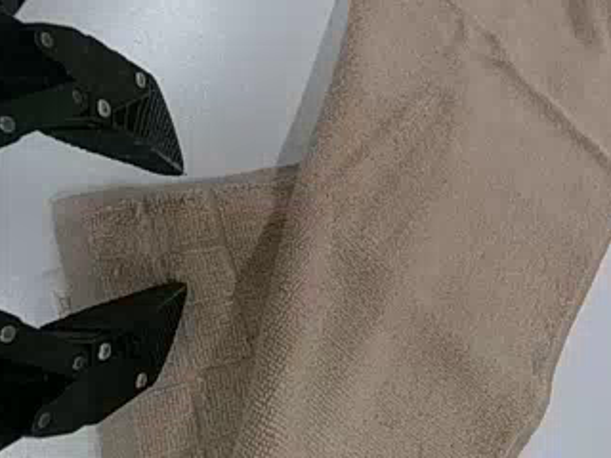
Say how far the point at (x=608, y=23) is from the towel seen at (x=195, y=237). 402 millimetres
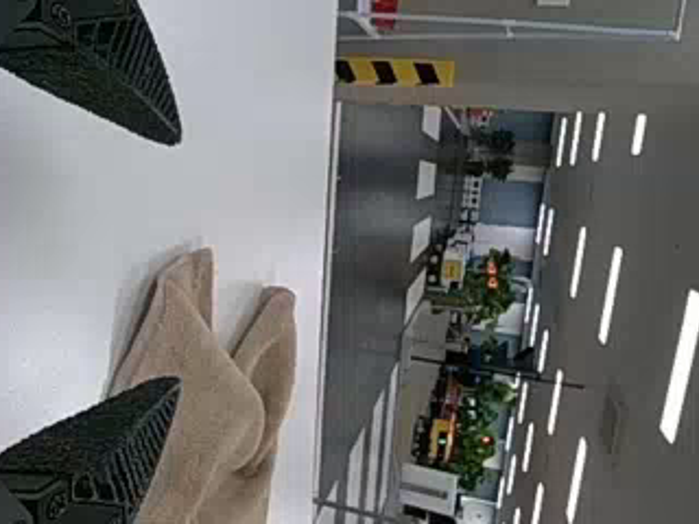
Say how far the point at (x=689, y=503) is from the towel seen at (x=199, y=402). 4427 millimetres
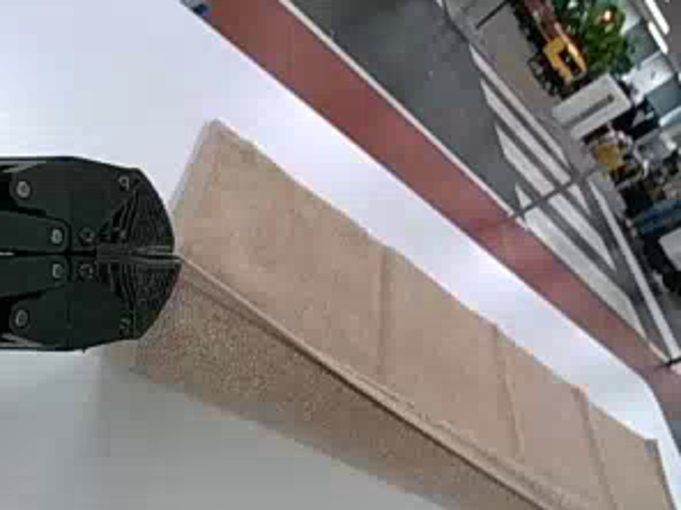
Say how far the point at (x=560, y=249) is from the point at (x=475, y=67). 2594 millimetres
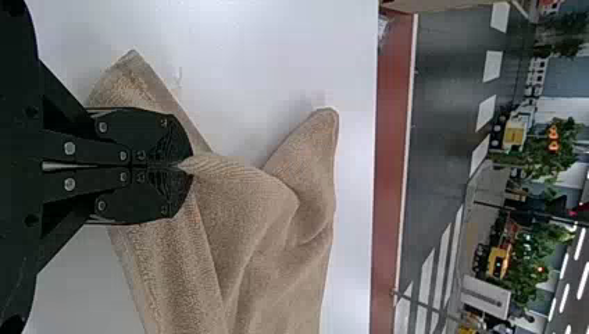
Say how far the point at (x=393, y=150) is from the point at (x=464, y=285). 5677 millimetres
